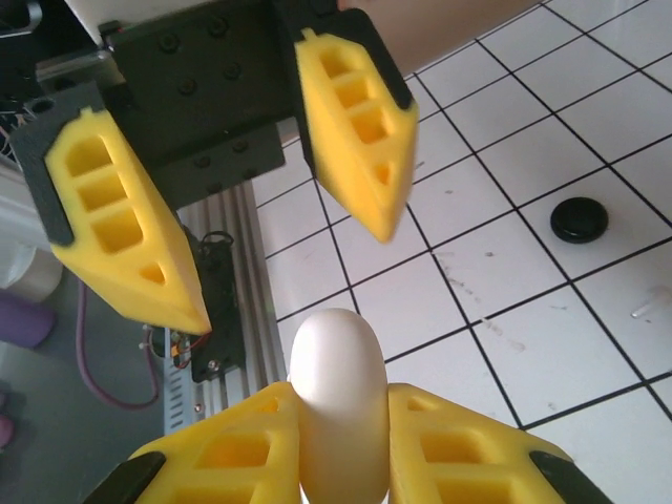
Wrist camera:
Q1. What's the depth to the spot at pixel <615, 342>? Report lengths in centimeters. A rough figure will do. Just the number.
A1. 34

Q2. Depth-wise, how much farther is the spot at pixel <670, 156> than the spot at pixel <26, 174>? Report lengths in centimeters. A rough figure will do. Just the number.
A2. 30

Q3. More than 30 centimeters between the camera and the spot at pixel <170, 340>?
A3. Yes.

